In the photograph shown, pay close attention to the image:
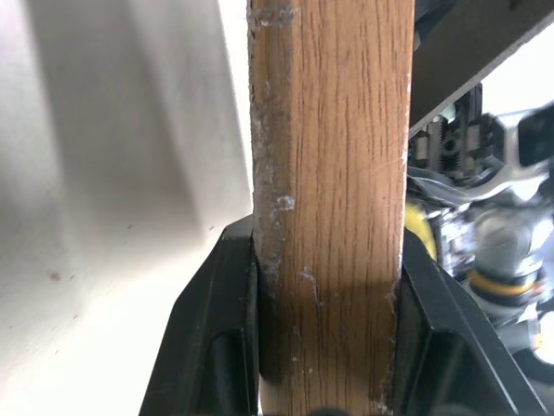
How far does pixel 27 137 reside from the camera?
0.103 metres

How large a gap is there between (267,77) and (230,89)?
0.471 feet

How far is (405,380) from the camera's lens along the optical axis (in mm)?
63

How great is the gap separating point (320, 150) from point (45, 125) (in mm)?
90

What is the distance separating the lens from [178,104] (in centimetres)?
16.0

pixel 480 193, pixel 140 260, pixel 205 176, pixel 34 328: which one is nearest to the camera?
pixel 34 328

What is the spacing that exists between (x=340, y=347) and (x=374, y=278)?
0.015 meters

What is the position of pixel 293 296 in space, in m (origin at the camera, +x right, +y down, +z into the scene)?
(0.003, 0.016, 0.065)

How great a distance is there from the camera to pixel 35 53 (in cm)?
10.7

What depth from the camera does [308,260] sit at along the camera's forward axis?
6.4 cm

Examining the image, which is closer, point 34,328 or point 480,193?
point 34,328

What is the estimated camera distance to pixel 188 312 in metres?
0.061

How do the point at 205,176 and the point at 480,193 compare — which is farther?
the point at 480,193

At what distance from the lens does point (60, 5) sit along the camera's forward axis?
0.380 feet

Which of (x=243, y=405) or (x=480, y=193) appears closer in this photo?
(x=243, y=405)

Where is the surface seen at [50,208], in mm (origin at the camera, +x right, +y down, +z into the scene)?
(-66, 0, 107)

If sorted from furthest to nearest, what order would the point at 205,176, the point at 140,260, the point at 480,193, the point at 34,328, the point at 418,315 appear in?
the point at 480,193 → the point at 205,176 → the point at 140,260 → the point at 34,328 → the point at 418,315

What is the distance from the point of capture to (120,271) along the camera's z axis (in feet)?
0.413

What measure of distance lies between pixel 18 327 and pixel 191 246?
0.072 metres

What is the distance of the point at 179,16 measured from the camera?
164 mm

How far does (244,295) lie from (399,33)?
51 millimetres

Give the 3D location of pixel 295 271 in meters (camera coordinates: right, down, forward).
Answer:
(0.003, 0.011, 0.064)
